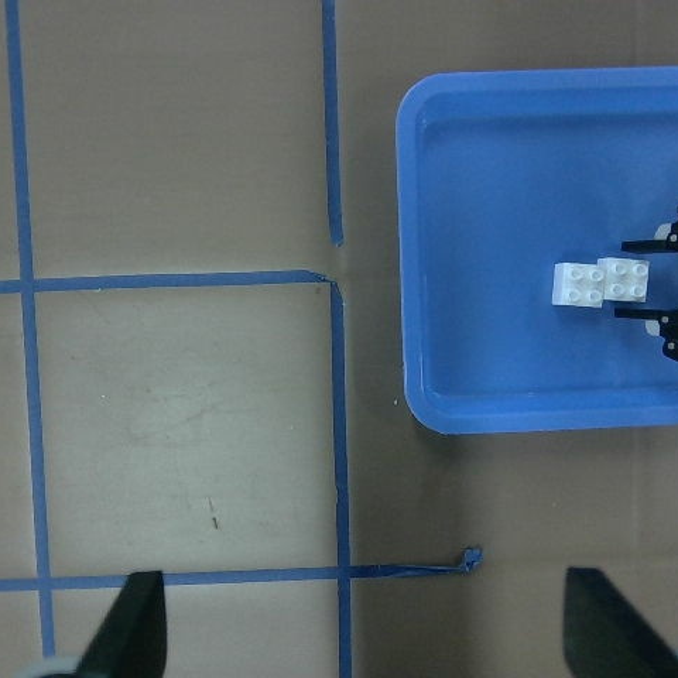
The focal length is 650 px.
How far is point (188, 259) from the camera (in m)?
0.511
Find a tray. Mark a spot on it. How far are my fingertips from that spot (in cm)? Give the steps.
Where the fingertips would meet: pixel (367, 575), depth: about 16.0 cm
Tray: pixel (531, 170), depth: about 51.1 cm
Forward = object depth - fingertip depth = 51.1 - 16.0 = 35.1 cm
Right of the fingertips: about 15.4 cm
Down from the fingertips: about -19.0 cm
Distance = sqrt(forward^2 + right^2 + down^2) = sqrt(35.1^2 + 15.4^2 + (-19.0)^2) = 42.8 cm
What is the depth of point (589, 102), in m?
0.501
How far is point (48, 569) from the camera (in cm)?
52.7
